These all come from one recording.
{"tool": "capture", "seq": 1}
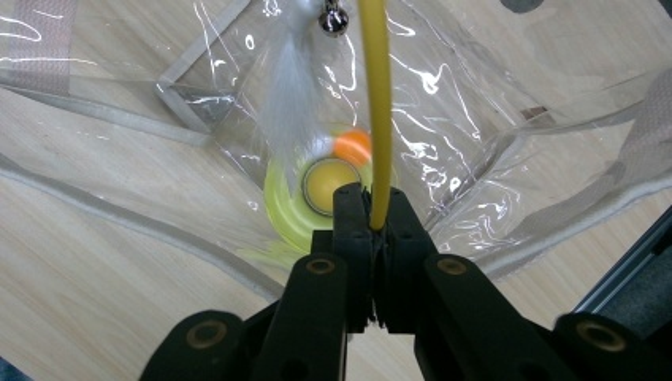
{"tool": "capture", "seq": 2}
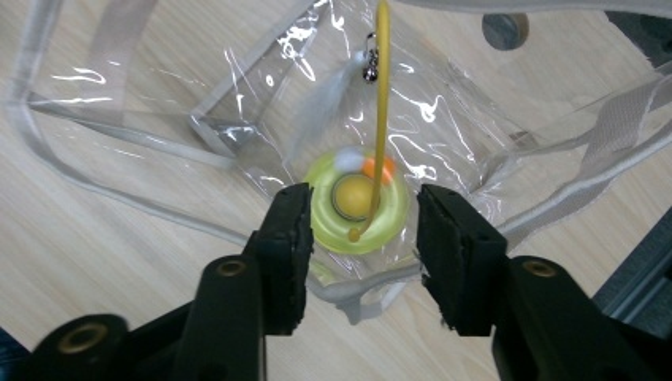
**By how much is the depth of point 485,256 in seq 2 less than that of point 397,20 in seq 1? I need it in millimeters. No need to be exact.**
209

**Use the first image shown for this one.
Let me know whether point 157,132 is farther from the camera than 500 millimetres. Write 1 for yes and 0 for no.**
0

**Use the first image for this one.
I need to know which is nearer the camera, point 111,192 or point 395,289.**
point 395,289

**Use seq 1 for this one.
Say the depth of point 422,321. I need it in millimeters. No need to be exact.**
74

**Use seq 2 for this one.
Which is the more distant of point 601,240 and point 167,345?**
point 601,240

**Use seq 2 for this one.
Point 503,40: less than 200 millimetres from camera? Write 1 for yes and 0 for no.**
0

